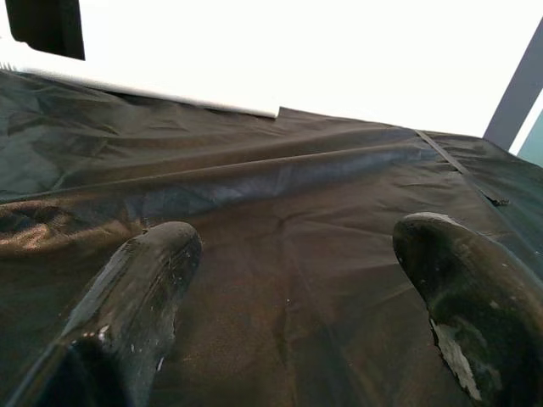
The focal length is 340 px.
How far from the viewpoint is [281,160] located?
0.351 m

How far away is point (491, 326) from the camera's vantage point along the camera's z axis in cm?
6.4

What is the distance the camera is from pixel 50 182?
255mm

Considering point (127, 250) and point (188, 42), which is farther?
point (188, 42)

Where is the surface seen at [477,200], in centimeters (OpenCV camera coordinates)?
(21.5, 0.2, 35.7)

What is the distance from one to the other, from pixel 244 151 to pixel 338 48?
1.264 ft

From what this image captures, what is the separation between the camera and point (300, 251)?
221 mm

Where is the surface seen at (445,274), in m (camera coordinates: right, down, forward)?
(0.039, 0.017, 0.076)

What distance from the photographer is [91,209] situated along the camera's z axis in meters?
0.216

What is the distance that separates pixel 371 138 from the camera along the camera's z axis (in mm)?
524

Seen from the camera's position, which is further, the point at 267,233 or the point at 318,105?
the point at 318,105

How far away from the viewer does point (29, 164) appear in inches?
10.68

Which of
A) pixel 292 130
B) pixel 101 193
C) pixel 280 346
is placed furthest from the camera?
pixel 292 130

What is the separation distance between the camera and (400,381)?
143 mm

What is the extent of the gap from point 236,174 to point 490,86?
0.646 metres

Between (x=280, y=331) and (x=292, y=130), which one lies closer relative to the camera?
(x=280, y=331)

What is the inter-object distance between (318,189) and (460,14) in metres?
0.552

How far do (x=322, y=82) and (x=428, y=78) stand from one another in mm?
210

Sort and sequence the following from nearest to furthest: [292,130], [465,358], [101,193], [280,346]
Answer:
[465,358], [280,346], [101,193], [292,130]

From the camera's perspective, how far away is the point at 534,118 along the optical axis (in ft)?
2.398

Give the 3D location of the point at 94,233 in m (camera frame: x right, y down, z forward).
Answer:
(-0.104, 0.021, 0.199)

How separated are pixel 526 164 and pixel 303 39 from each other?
42.9 centimetres

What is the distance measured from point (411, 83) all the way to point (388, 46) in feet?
0.287
